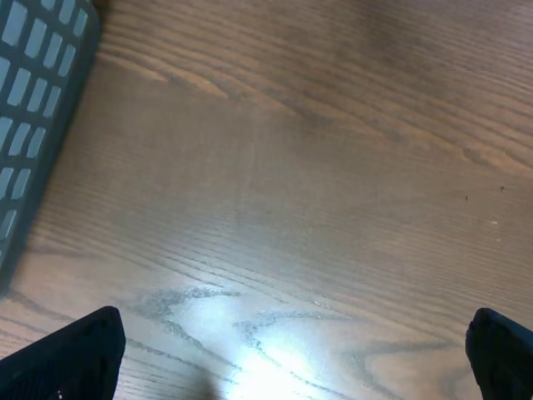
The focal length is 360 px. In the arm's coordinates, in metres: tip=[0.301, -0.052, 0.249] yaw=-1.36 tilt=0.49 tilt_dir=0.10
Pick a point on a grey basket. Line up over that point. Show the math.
Grey basket: pixel (17, 45)
Going straight down, the gripper lands at: (278, 241)
Gap right in the picture ≈ -0.177 m
Gap up in the picture ≈ 0.139 m
Picture right, in the arm's axes = (cos(yaw), sin(yaw)) = (cos(-1.36), sin(-1.36)) = (0.209, -0.978)
Picture up, in the arm's axes = (-sin(yaw), cos(yaw)) = (0.978, 0.209)
Move = gap right * picture right + gap up * picture up = -0.177 * (0.209, -0.978) + 0.139 * (0.978, 0.209) = (0.099, 0.202) m
Target = tip + move = (0.301, -0.052) + (0.099, 0.202) = (0.400, 0.150) m
Length of the move = sqrt(0.099^2 + 0.202^2) = 0.225 m
Lined up already (within 0.02 m)? 0.225 >= 0.02, so no
